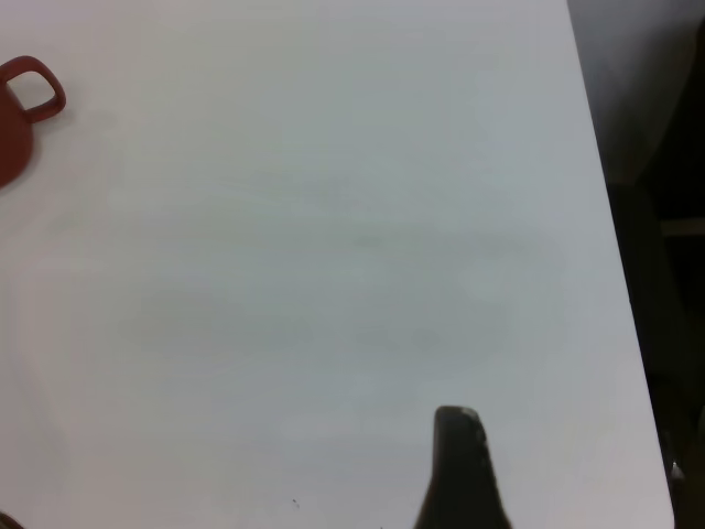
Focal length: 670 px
[INFO] farther from lens, the spot at pixel [462, 227] or the spot at pixel [260, 438]: The spot at pixel [462, 227].
[INFO] the spot at pixel [445, 509] camera depth: 9.2 centimetres.
[INFO] the spot at pixel [176, 382] z-depth: 47.6 centimetres.
[INFO] the spot at pixel [674, 287] range from camera: 72.7 centimetres.
[INFO] closer one (the spot at pixel [332, 357], the spot at pixel [384, 42]): The spot at pixel [332, 357].
